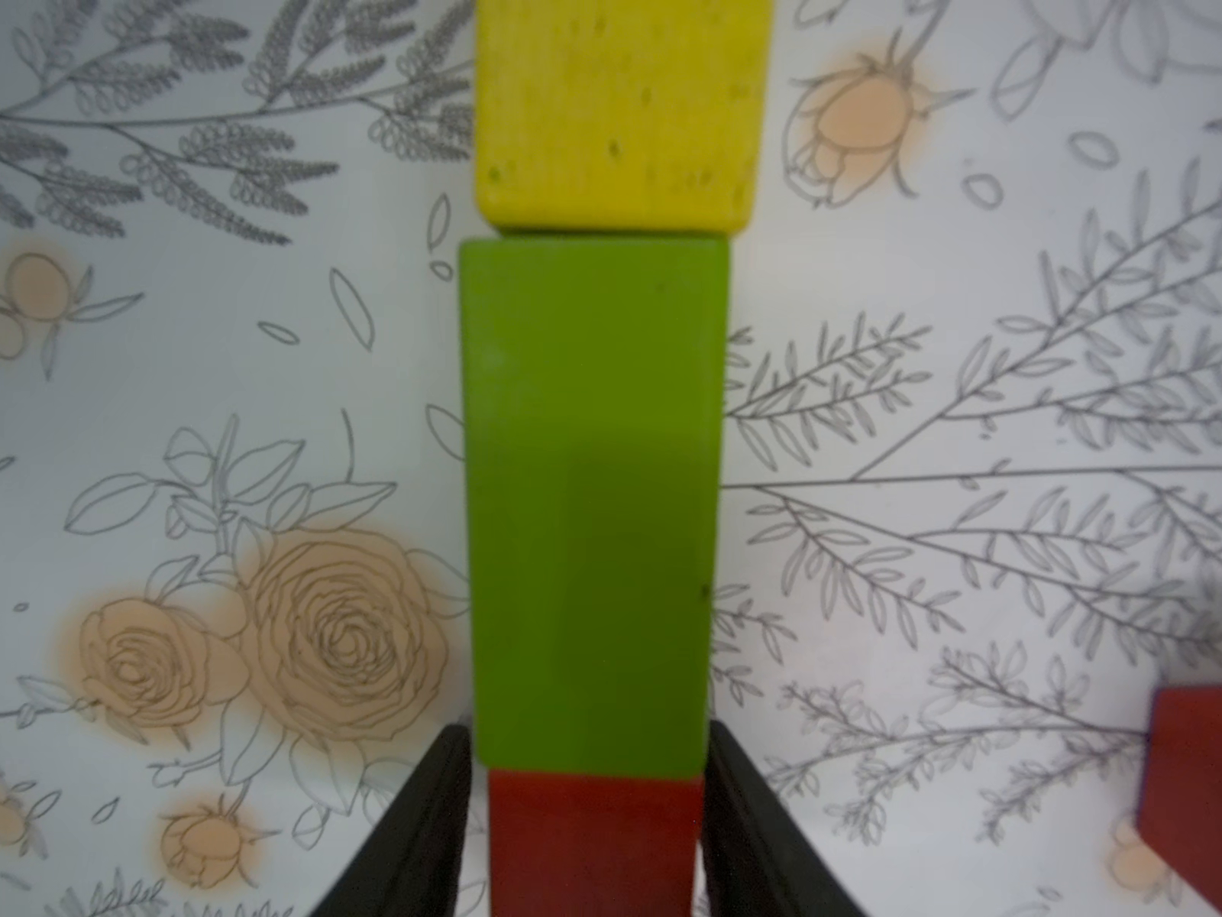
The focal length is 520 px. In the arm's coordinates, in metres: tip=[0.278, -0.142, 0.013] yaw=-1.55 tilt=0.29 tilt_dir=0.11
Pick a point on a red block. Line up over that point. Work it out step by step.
Red block: at (593, 843)
Spot straight below the gripper: (575, 746)
Offset right in the picture ~ 0.003 m
Offset up in the picture ~ 0.003 m
Picture right, in the arm's axes = (cos(yaw), sin(yaw)) = (cos(-1.55), sin(-1.55)) = (0.021, -1.000)
Picture up, in the arm's axes = (-sin(yaw), cos(yaw)) = (1.000, 0.021)
Move = offset right * picture right + offset up * picture up = 0.003 * (0.021, -1.000) + 0.003 * (1.000, 0.021) = (0.003, -0.003) m
New position = tip + move = (0.278, -0.142) + (0.003, -0.003) = (0.281, -0.145) m
Length of the move = sqrt(0.003**2 + (-0.003)**2) = 0.004 m
Lined up already (within 0.02 m)? 0.004 < 0.02, so yes
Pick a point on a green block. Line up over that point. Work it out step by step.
Green block: at (593, 507)
Spot straight below the gripper: (575, 746)
Offset right in the picture ~ 0.002 m
Offset up in the picture ~ 0.051 m
Picture right, in the arm's axes = (cos(yaw), sin(yaw)) = (cos(-1.55), sin(-1.55)) = (0.021, -1.000)
Picture up, in the arm's axes = (-sin(yaw), cos(yaw)) = (1.000, 0.021)
Move = offset right * picture right + offset up * picture up = 0.002 * (0.021, -1.000) + 0.051 * (1.000, 0.021) = (0.051, -0.001) m
New position = tip + move = (0.278, -0.142) + (0.051, -0.001) = (0.329, -0.143) m
Length of the move = sqrt(0.051**2 + (-0.001)**2) = 0.051 m
Lined up already (within 0.02 m)? 0.051 >= 0.02, so no
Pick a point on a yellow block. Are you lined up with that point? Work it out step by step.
Yellow block: at (616, 110)
Spot straight below the gripper: (575, 746)
Offset right in the picture ~ 0.005 m
Offset up in the picture ~ 0.090 m
Picture right, in the arm's axes = (cos(yaw), sin(yaw)) = (cos(-1.55), sin(-1.55)) = (0.021, -1.000)
Picture up, in the arm's axes = (-sin(yaw), cos(yaw)) = (1.000, 0.021)
Move = offset right * picture right + offset up * picture up = 0.005 * (0.021, -1.000) + 0.090 * (1.000, 0.021) = (0.090, -0.003) m
New position = tip + move = (0.278, -0.142) + (0.090, -0.003) = (0.368, -0.145) m
Length of the move = sqrt(0.090**2 + (-0.003)**2) = 0.090 m
Lined up (within 0.02 m)? 0.090 >= 0.02, so no
